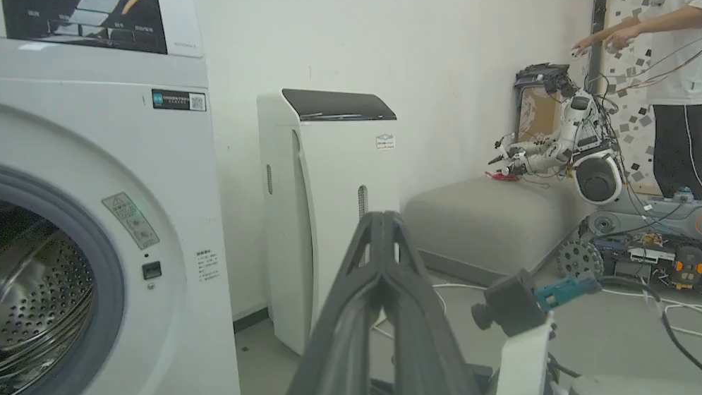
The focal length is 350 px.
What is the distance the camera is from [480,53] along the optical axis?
1.88 metres

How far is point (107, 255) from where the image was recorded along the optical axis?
458 mm

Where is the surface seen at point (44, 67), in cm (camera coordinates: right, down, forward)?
(-32.7, -13.9, 38.8)

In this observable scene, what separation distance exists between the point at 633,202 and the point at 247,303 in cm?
147.3

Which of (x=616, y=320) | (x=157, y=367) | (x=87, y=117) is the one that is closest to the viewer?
(x=87, y=117)

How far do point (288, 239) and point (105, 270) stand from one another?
1.676ft

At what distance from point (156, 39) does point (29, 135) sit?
0.18 m

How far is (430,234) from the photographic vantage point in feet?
5.01

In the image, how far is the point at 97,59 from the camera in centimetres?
41.8

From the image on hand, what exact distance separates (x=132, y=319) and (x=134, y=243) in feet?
0.35

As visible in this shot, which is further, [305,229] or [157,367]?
[305,229]

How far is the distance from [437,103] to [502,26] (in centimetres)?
77.9

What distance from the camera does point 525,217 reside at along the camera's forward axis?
126.8 centimetres

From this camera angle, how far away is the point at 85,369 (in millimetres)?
460

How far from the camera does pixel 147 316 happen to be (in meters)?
0.50

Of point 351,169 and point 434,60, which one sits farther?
point 434,60

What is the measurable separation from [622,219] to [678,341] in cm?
47.5

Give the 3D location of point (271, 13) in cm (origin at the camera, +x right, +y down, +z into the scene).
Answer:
(-24.8, -57.5, 110.4)

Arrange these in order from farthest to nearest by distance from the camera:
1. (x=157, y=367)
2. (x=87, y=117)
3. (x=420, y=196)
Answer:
(x=420, y=196) → (x=157, y=367) → (x=87, y=117)

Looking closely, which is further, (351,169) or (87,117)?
(351,169)

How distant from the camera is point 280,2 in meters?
1.11

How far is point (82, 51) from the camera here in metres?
0.41

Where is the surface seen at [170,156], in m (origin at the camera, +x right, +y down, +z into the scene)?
(-0.237, -0.053, 0.478)
